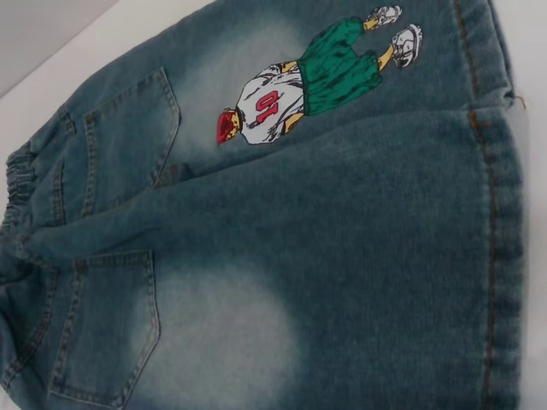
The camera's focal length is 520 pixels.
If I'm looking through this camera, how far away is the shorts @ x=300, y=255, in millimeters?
298 millimeters
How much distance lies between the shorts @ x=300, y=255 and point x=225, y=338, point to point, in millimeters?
73 millimeters
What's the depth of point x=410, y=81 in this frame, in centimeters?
28.3 centimeters
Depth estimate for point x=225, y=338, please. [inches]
12.5 inches
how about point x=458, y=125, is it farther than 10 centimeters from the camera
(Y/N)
Y
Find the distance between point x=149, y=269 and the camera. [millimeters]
379 millimeters
